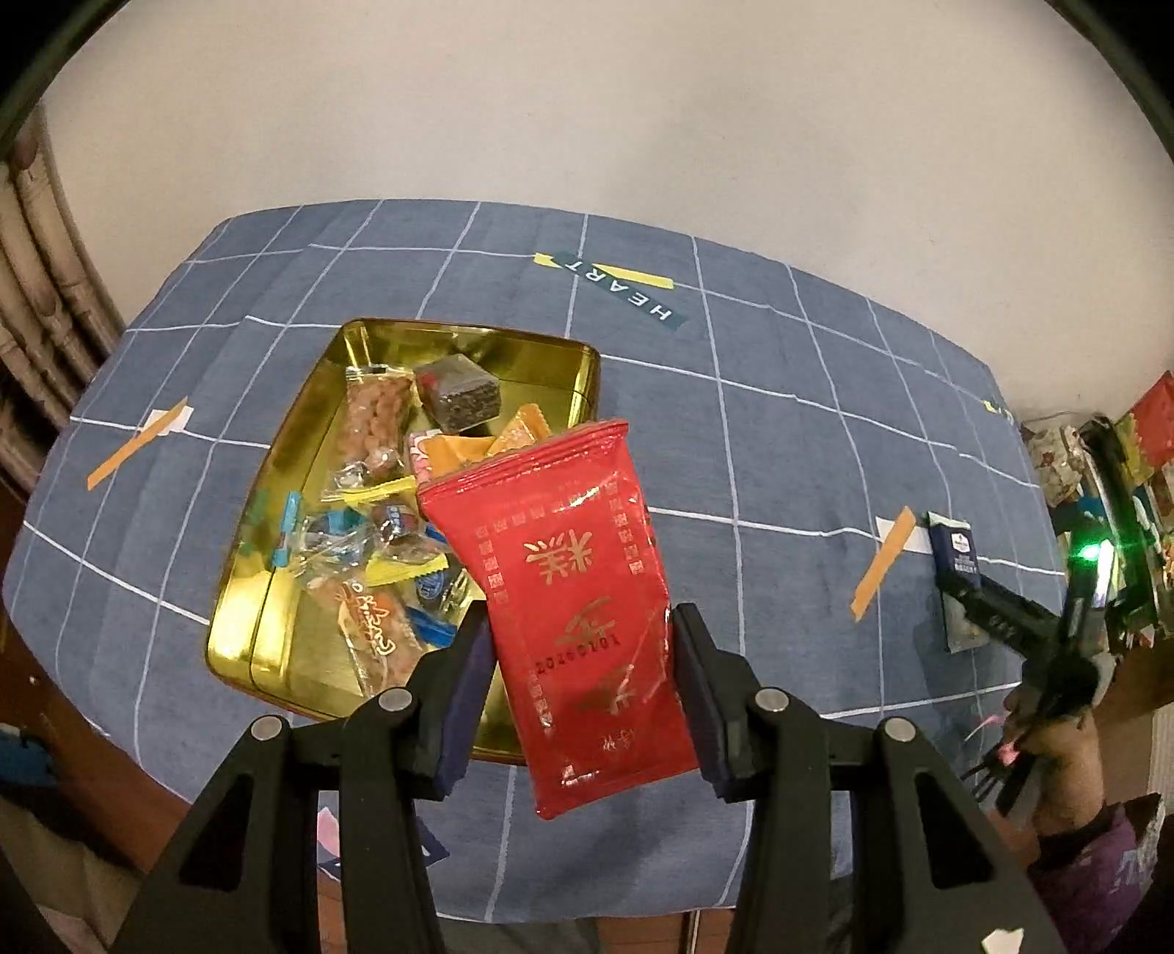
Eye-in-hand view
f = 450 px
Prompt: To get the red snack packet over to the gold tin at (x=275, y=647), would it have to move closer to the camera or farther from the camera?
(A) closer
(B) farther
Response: B

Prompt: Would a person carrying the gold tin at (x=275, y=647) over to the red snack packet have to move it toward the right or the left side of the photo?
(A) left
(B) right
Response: B

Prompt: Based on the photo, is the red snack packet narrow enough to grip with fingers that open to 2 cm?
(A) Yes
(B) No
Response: B

